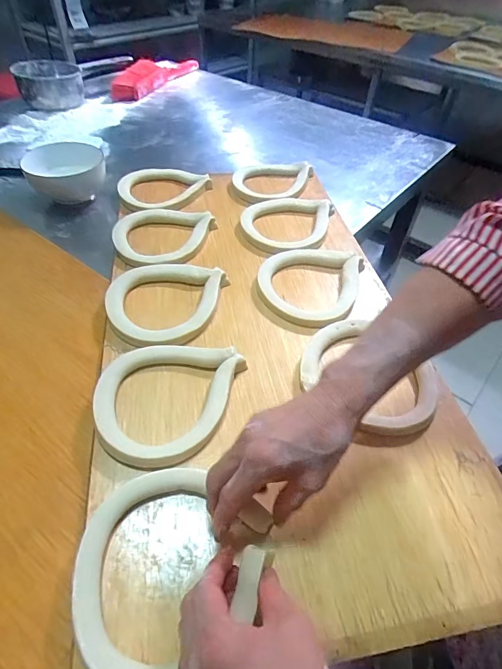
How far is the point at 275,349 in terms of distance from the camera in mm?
498

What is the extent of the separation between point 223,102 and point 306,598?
1.271 meters

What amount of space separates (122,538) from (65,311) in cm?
32.5

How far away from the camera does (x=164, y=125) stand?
3.258ft

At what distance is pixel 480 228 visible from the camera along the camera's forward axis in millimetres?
300

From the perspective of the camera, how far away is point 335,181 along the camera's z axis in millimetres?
824

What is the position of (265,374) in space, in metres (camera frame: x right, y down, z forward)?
(0.017, 0.048, 0.469)

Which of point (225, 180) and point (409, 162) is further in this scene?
point (409, 162)

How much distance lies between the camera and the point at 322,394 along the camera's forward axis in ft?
1.007

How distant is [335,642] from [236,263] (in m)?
0.477

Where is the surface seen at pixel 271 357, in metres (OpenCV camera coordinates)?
(0.026, 0.029, 0.489)

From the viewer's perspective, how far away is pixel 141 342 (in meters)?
0.477

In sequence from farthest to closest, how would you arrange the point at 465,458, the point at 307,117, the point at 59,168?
the point at 307,117
the point at 59,168
the point at 465,458

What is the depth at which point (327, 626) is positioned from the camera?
305 millimetres

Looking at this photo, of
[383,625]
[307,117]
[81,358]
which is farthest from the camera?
[307,117]

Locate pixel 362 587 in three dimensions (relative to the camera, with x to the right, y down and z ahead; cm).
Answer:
(9.5, 21.4, 32.6)

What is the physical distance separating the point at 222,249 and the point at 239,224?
0.082m

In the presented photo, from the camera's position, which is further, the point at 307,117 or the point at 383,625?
the point at 307,117

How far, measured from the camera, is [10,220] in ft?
2.243

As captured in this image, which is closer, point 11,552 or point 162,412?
point 11,552

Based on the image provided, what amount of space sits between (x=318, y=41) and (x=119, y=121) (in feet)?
3.948

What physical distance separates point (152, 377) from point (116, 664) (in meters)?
0.259

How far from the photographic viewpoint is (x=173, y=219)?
0.682 metres
